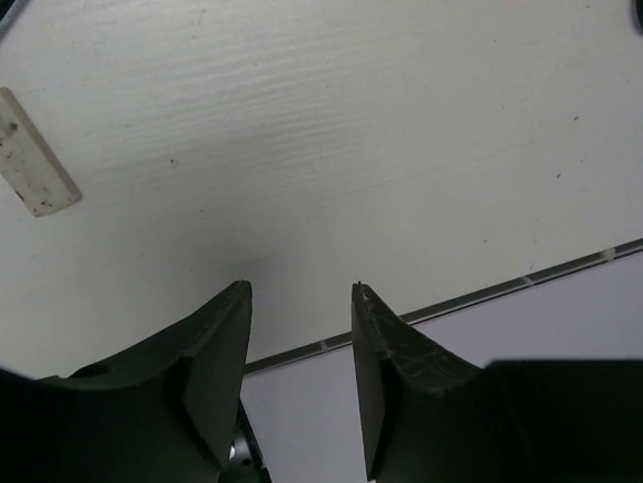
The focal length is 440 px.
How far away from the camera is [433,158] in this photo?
247 millimetres

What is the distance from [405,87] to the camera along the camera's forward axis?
0.742 ft

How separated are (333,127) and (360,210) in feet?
0.165

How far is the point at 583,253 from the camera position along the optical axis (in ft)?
1.002

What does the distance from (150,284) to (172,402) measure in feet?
0.591

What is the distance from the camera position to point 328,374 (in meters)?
0.290

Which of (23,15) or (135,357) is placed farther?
(23,15)

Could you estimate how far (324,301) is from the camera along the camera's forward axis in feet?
0.880

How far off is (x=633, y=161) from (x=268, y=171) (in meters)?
0.237

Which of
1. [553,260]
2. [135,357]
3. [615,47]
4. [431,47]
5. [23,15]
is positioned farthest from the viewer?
[553,260]

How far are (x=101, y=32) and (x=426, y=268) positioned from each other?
0.214 metres

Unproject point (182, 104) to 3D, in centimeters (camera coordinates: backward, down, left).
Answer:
(-20.3, -6.4, 6.5)

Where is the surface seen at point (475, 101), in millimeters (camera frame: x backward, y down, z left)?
(-239, -76, -84)

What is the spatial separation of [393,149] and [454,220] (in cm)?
6.3

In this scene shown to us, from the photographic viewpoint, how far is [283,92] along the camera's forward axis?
21.3cm

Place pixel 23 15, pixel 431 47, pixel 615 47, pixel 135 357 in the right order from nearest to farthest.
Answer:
pixel 135 357 → pixel 23 15 → pixel 431 47 → pixel 615 47

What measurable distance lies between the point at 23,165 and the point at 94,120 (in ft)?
0.116

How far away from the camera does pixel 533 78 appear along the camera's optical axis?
24.2 cm

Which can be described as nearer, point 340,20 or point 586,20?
point 340,20

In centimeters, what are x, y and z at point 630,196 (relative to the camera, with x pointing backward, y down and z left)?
(-29.4, -3.0, -20.8)

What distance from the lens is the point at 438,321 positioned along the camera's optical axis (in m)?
0.294

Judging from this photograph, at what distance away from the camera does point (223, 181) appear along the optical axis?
223mm

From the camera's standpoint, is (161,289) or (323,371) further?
(323,371)
